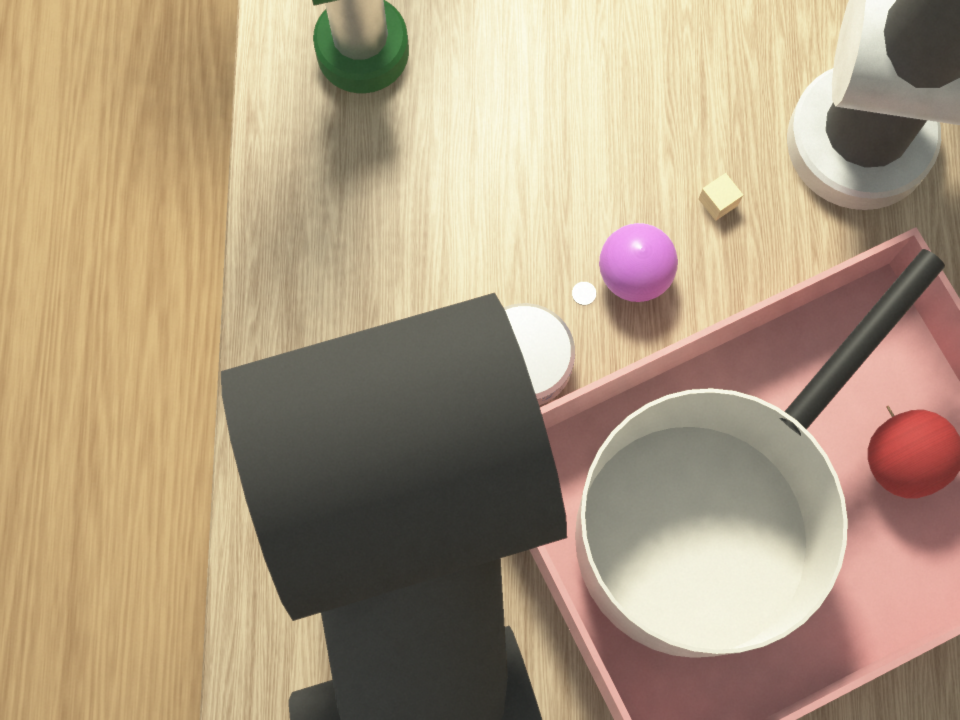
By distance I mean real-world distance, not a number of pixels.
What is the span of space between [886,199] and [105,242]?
47.50 inches

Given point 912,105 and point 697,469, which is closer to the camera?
point 912,105

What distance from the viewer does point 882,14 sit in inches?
40.80

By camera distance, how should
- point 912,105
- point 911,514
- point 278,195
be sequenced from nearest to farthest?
point 912,105, point 911,514, point 278,195

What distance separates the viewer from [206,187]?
2.037 meters

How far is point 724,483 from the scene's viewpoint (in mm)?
1162

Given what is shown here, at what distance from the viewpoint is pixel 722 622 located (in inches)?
44.59

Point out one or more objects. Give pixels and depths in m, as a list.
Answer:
- ball (638, 262): 1.152 m
- coin (584, 293): 1.211 m

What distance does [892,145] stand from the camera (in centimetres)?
116.2

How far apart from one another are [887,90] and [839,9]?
0.261m

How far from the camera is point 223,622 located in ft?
3.739

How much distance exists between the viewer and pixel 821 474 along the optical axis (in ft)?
3.529

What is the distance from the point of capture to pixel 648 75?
49.86 inches

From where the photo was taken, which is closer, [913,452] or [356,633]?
[356,633]

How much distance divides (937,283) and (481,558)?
0.730 meters

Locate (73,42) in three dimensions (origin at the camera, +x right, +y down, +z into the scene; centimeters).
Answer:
(-61.4, -47.9, 209.8)

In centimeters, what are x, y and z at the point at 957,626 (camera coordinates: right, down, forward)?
(36.8, 20.5, 107.0)

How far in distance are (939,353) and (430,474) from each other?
0.806 meters
